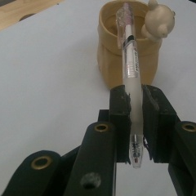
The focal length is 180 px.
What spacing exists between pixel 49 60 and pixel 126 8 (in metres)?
0.14

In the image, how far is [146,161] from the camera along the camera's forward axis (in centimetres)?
17.7

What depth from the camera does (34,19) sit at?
32.2cm

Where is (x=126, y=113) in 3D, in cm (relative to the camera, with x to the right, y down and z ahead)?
(1.3, 0.7, 8.1)

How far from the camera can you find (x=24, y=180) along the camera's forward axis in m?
0.06

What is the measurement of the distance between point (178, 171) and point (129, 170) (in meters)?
0.11

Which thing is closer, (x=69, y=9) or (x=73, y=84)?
(x=73, y=84)

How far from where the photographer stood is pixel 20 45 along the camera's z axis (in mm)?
284

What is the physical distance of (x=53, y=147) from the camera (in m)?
0.19

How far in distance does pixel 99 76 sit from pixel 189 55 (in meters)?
0.15

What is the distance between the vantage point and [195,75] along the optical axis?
24.1cm

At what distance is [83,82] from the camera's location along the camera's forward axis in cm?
23.9

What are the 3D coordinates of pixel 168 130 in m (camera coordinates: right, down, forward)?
(0.032, 0.015, 0.077)

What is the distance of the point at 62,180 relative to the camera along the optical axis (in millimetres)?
65

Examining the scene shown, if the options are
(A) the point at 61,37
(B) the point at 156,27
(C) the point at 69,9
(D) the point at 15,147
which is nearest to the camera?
(B) the point at 156,27

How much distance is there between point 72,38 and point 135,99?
0.734 ft

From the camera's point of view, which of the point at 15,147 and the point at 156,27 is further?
the point at 15,147
